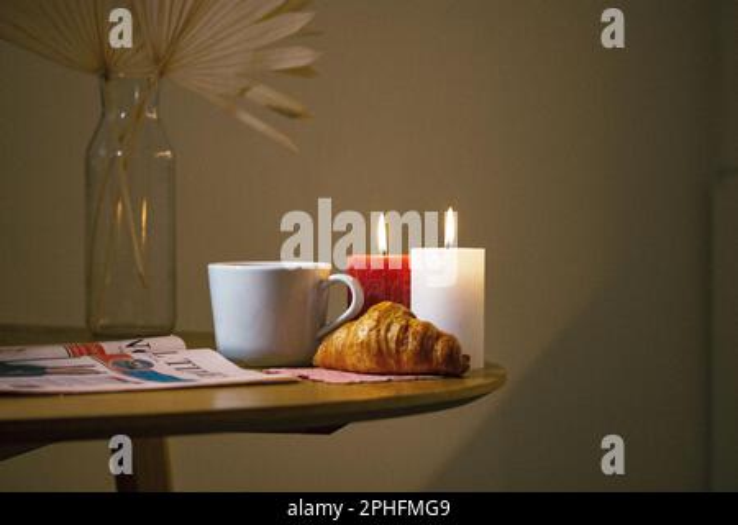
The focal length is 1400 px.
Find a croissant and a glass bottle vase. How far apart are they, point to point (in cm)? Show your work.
Croissant: pixel (391, 345), depth: about 118.3 cm
Glass bottle vase: pixel (132, 214), depth: about 148.3 cm
Gap across the image: about 29.5 cm
Depth gap = 148.3 - 118.3 = 30.0 cm
Straight-line distance = sqrt(gap across the image^2 + depth gap^2) = sqrt(29.5^2 + 30.0^2) = 42.1 cm
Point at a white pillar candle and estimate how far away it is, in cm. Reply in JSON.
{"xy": [451, 294], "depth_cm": 125.7}
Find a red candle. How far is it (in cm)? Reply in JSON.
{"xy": [382, 278], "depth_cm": 132.7}
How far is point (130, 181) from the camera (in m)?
1.487
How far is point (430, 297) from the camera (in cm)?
126.4
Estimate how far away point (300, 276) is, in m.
1.249
